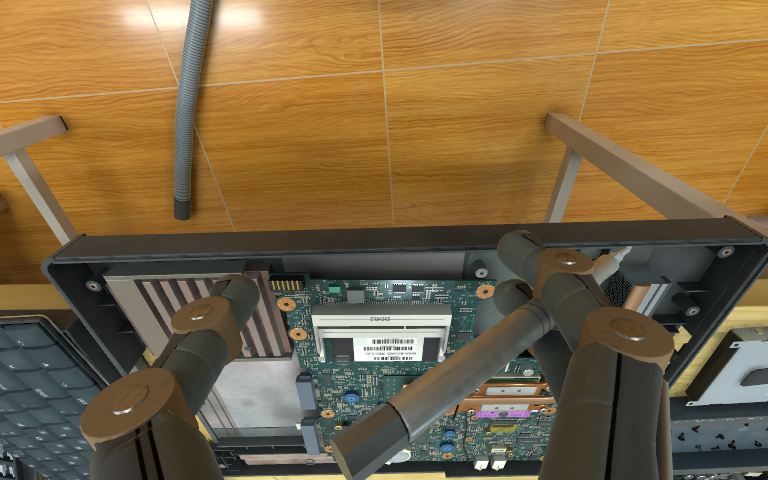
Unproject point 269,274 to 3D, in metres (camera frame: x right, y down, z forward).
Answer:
(-0.058, 0.018, 0.170)

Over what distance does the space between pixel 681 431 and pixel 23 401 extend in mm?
488

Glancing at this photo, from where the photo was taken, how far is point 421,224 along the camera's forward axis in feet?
3.444

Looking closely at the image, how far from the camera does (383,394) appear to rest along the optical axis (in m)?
0.232

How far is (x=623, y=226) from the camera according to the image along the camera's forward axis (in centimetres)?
15.9

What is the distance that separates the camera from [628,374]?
5.8 cm

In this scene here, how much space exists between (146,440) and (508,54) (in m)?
0.928

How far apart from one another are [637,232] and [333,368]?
182mm

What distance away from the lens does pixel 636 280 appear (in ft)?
0.556

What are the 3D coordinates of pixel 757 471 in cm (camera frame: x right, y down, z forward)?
(35.6, 22.1, 32.0)

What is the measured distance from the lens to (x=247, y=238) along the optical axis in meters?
0.160

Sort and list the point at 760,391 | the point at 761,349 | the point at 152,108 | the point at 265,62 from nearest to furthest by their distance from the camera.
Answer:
the point at 761,349 < the point at 760,391 < the point at 265,62 < the point at 152,108

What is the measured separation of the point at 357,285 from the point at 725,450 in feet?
1.249

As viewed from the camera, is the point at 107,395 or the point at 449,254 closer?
the point at 107,395

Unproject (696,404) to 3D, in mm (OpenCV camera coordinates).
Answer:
(228, 120, 245)

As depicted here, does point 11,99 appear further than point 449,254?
Yes

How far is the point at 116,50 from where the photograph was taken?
77.6 cm

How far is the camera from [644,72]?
81.0cm

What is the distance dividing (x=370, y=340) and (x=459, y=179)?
32.72 inches

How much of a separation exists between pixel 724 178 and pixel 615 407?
1.333m

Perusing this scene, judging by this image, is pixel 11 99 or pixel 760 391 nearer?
pixel 760 391

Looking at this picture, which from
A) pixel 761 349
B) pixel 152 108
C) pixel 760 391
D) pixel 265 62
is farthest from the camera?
pixel 152 108

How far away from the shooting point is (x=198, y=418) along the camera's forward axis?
27.1cm
